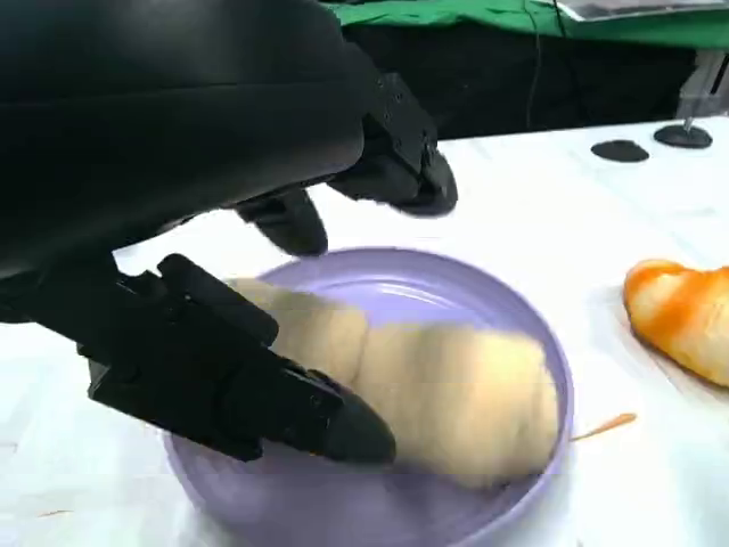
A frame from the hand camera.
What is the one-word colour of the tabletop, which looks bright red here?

White

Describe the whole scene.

A black robotic gripper reaches over a round purple plate holding pale, bread-like pieces on a white table. To the right is a rounded white and orange item, with two dark round objects farther back. Black and green fabric is visible behind the table.

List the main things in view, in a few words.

Gripper, plate, bread-like pieces, orange-and-white item, table, fabric

If I'm looking through this camera, how far away is the plate at (518,307) (centimetres)?

25.9

